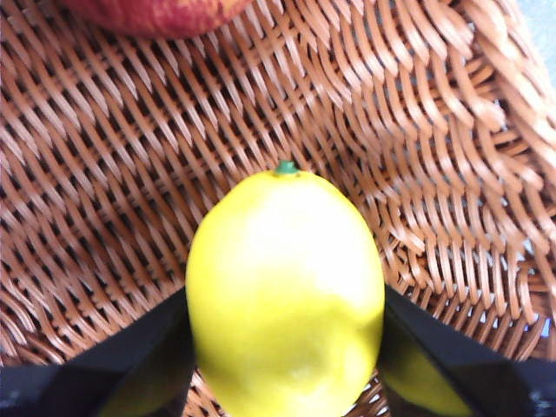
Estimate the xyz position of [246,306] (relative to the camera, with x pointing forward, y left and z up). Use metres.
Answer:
(0.086, 0.008, -0.021)

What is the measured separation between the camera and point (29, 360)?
13.5 cm

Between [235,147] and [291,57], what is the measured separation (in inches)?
1.46

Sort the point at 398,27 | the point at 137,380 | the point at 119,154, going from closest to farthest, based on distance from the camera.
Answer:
the point at 137,380, the point at 398,27, the point at 119,154

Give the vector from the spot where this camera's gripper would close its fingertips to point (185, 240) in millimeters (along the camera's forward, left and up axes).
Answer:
(16, 37, 15)

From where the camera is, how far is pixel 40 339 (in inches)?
5.46

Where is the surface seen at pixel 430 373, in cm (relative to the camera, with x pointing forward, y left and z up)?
(7.9, -2.9, -3.3)

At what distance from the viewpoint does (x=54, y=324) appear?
0.462ft

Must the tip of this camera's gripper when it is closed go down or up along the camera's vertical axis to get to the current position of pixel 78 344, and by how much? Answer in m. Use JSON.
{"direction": "down", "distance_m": 0.022}

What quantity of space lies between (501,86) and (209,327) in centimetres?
9.6

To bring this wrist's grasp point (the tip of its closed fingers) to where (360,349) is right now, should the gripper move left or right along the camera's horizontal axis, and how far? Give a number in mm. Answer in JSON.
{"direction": "right", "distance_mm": 18}

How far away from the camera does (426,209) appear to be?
0.474 feet

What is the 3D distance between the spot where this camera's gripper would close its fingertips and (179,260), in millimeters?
43

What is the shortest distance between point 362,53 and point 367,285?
7.6 cm

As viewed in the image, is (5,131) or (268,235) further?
(5,131)

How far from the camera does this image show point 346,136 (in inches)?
5.75

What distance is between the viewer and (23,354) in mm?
134

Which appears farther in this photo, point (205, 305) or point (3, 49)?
point (3, 49)

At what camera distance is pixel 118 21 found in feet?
0.302

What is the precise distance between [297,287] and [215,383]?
32mm

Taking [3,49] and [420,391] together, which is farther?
[3,49]

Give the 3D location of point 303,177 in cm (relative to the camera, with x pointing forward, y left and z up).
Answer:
(10.3, -0.5, 0.8)

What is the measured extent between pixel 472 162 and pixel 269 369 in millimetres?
85

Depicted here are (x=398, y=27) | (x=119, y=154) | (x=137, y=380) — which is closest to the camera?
(x=137, y=380)

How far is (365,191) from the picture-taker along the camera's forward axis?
0.507ft

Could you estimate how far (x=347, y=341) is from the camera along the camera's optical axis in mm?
90

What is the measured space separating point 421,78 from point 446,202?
1.72 inches
